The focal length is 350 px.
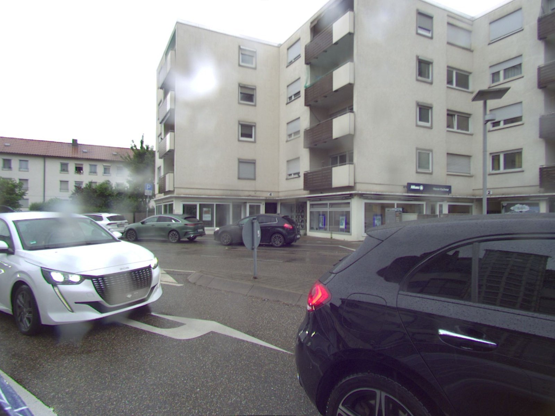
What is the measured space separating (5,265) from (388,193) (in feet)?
59.3

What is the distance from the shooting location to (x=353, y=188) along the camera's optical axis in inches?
755

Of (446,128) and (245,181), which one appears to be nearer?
(446,128)

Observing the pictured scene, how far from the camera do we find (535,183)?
20408mm

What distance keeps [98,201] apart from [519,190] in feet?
118

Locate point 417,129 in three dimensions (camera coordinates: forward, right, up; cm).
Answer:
(2122, 844, 463)

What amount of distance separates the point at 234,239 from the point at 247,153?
36.4 ft

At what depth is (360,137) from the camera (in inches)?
750

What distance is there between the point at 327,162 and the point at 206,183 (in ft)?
28.0

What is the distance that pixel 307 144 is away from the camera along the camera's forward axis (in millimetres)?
22695

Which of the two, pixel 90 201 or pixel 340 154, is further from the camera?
pixel 90 201

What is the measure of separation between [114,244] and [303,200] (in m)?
19.7

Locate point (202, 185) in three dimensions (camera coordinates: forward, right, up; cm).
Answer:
(2417, -525, 156)

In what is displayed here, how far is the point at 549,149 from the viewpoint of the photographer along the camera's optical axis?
65.8 feet

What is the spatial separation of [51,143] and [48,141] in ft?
1.70

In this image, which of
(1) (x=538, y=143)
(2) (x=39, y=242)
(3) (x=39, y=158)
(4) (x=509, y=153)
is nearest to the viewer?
(2) (x=39, y=242)

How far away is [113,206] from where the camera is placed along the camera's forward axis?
3596cm

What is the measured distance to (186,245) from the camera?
1722 centimetres

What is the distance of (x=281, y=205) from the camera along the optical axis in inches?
1057

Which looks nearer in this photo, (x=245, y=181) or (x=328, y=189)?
(x=328, y=189)

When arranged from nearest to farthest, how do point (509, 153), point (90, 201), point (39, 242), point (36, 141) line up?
point (39, 242) < point (509, 153) < point (90, 201) < point (36, 141)

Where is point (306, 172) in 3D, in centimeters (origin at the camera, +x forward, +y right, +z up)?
(2338, 192, 230)

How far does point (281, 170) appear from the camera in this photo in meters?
26.7
